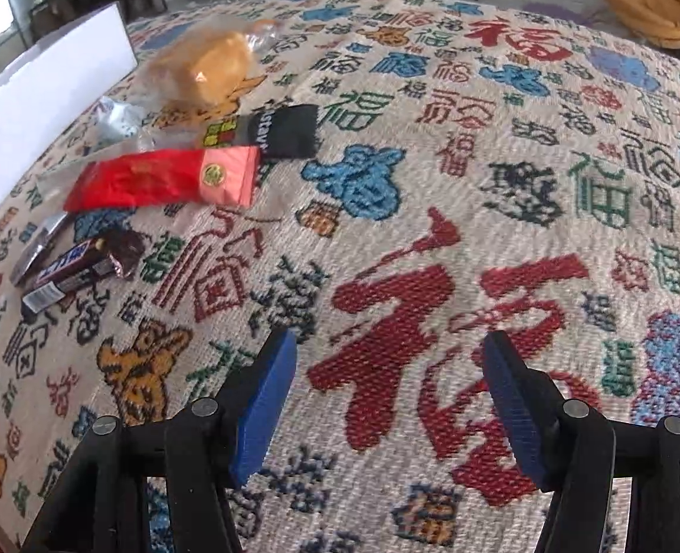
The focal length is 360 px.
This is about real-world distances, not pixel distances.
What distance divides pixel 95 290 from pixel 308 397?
14.6cm

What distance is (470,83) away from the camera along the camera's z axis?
0.242 m

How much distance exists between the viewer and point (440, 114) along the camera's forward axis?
0.734 ft

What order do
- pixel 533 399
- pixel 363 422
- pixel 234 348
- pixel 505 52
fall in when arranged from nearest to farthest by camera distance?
1. pixel 533 399
2. pixel 363 422
3. pixel 234 348
4. pixel 505 52

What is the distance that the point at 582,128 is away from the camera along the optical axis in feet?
0.658

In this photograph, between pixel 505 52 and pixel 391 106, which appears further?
pixel 505 52

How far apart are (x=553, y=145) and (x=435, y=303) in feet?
0.433

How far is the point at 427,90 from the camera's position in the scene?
24.1 cm

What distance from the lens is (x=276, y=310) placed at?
16.0 centimetres

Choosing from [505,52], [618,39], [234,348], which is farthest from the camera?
[618,39]

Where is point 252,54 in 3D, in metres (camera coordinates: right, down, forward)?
(-0.085, -0.195, 0.278)

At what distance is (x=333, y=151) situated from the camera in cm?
21.0

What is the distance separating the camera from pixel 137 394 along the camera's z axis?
14.4 centimetres

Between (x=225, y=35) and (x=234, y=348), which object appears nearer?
(x=234, y=348)

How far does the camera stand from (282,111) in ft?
0.715

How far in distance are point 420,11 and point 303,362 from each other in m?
0.426

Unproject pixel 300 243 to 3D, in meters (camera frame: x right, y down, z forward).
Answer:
(-0.020, -0.016, 0.177)

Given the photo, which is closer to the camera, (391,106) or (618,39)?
(391,106)

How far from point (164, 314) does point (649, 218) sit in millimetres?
270

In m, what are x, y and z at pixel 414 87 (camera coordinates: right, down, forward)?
(0.054, -0.143, 0.245)

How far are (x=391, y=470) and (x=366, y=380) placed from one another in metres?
0.037

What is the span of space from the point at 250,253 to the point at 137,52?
497 mm

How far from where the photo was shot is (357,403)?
0.134 m
